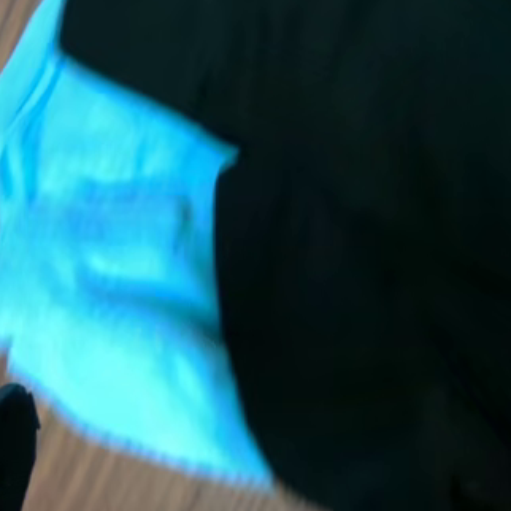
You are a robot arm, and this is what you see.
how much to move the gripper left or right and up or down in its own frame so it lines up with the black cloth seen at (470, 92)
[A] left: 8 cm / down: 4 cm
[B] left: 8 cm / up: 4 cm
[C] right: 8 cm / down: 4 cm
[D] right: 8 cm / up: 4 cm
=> D
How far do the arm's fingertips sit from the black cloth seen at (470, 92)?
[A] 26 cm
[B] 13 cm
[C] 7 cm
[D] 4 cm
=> B
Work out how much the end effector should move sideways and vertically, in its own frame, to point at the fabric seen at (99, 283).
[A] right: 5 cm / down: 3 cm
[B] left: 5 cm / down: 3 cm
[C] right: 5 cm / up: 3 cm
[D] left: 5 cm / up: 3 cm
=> B
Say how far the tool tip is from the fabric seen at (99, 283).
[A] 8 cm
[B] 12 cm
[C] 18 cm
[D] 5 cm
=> B
